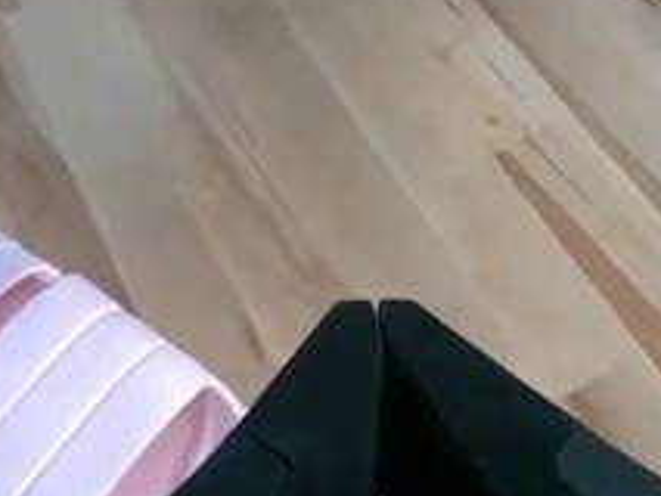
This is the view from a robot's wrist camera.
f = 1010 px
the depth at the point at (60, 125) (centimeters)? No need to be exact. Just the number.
53
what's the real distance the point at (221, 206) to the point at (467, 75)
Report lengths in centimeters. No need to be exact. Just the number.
14
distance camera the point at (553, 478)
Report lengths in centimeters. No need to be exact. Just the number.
7
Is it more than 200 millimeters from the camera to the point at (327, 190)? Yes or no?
yes
